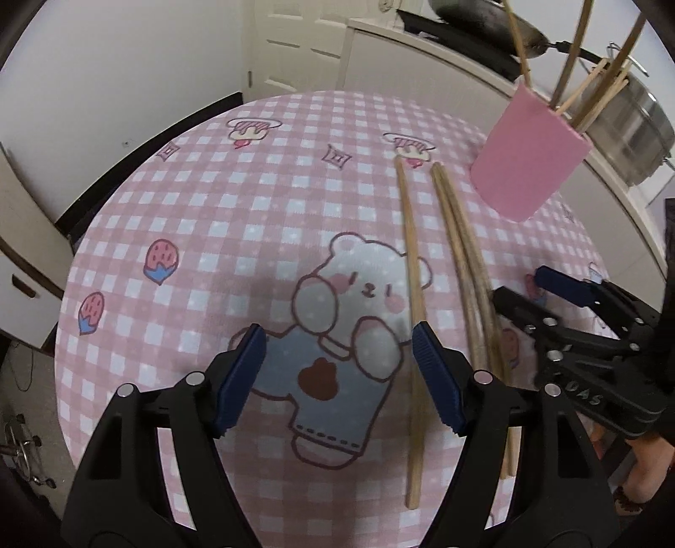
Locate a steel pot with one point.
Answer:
(633, 126)

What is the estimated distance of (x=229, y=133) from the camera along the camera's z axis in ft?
0.664

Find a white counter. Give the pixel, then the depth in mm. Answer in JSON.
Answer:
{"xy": [422, 46], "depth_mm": 324}

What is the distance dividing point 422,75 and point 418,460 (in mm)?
524

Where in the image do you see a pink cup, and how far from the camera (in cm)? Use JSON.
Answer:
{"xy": [529, 162], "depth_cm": 15.5}

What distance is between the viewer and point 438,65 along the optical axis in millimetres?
337

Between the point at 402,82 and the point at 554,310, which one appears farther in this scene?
the point at 402,82

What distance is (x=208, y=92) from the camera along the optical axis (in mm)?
1136

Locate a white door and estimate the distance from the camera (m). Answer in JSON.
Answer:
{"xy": [295, 42], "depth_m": 0.903}

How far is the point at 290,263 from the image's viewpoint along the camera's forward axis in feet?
0.488

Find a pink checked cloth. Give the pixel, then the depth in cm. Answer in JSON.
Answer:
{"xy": [210, 202], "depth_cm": 16.2}

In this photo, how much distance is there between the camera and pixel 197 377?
0.071 meters

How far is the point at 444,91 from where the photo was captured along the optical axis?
14.51 inches

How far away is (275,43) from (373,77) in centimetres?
97.6

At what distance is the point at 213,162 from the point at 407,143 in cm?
17.7

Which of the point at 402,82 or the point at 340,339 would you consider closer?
the point at 340,339

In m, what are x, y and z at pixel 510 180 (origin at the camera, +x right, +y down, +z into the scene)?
(0.142, -0.067, 0.178)

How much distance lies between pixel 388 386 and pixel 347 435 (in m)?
0.033

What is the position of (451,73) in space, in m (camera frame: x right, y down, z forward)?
(0.192, -0.322, 0.335)

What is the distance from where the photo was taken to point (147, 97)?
83.1 cm

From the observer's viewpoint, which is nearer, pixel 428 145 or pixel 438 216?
pixel 438 216

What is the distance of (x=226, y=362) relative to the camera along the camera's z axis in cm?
8.2
